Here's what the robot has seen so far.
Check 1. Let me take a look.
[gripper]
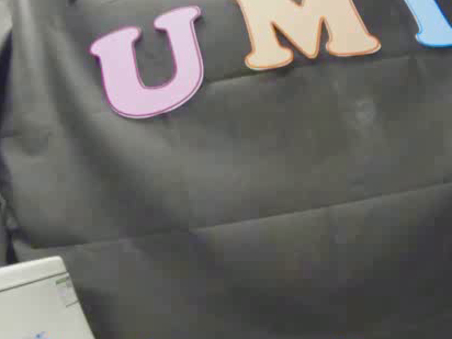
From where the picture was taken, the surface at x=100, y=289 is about 815 mm away.
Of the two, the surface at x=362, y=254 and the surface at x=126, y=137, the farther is the surface at x=126, y=137.
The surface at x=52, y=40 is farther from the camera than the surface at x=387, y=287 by 235 mm.
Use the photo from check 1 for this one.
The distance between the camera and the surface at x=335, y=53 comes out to 798 mm.
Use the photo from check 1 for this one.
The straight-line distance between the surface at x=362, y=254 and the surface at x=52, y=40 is 1091 mm.
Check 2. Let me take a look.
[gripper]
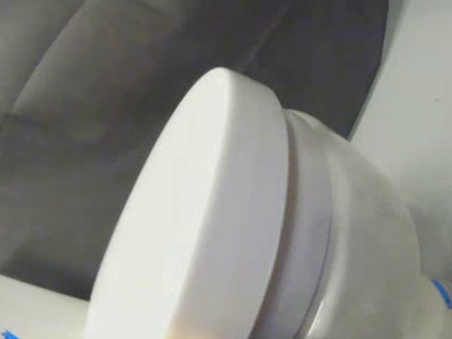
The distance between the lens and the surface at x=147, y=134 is 673 mm.
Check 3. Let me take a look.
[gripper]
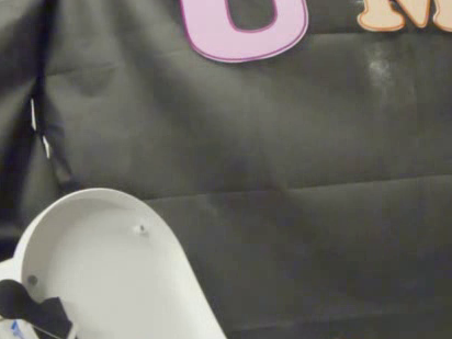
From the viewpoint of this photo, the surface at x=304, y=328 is 750 mm away.
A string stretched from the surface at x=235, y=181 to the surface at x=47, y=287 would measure 466 mm.
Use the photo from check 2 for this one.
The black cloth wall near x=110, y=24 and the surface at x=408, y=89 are 626 mm apart.
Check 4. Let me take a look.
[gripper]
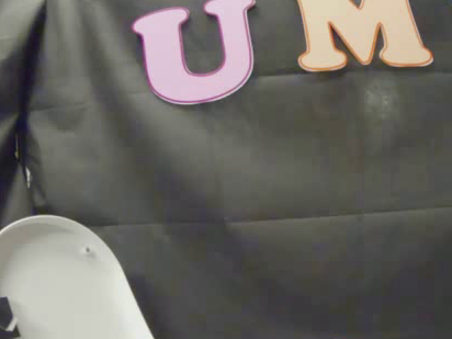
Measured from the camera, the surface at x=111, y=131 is 873 mm away.
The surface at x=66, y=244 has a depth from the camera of 590 mm.
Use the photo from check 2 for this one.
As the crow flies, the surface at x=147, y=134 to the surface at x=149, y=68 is 144 mm.
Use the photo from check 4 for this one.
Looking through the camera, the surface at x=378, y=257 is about 742 mm away.
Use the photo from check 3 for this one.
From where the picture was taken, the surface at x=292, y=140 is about 733 mm away.
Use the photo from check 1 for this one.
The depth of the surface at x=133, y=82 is 867 mm.
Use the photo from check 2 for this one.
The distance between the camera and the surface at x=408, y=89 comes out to 701 mm.
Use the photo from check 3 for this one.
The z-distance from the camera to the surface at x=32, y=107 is 755 mm.
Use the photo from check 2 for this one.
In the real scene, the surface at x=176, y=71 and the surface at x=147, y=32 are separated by 106 mm, point to point.
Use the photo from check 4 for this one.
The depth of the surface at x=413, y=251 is 728 mm.
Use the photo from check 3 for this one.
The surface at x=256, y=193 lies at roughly 753 mm from the camera.
